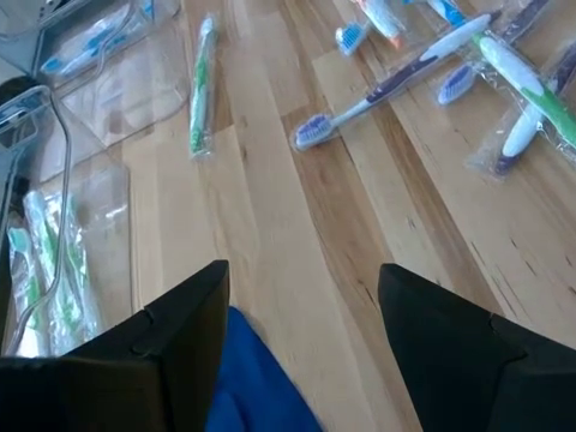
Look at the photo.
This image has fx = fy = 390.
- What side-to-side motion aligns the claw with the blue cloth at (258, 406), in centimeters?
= left 1.9
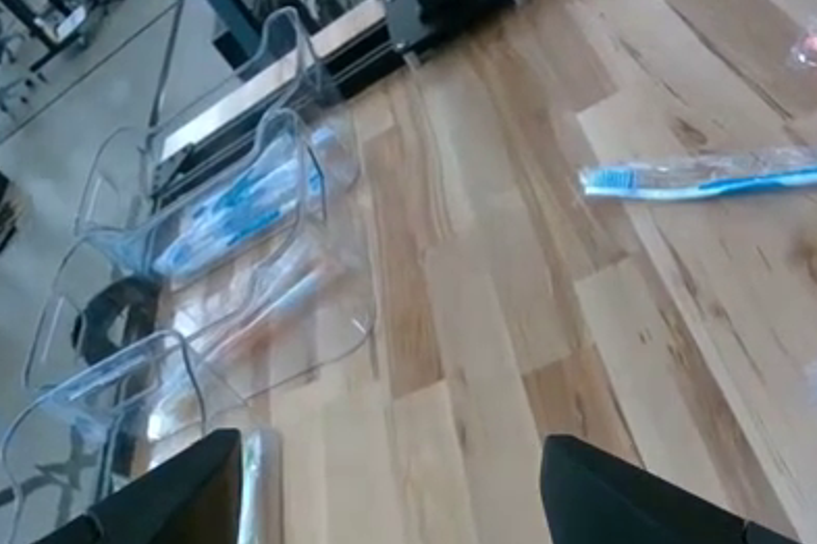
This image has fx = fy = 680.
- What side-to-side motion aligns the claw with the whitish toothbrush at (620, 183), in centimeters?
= right 16.3
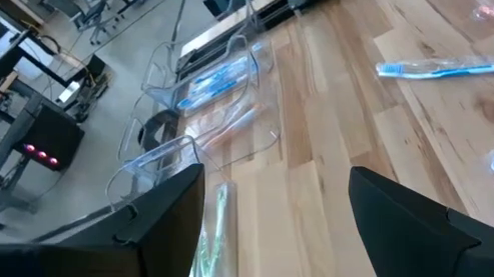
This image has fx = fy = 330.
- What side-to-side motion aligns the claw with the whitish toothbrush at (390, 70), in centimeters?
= right 17.8
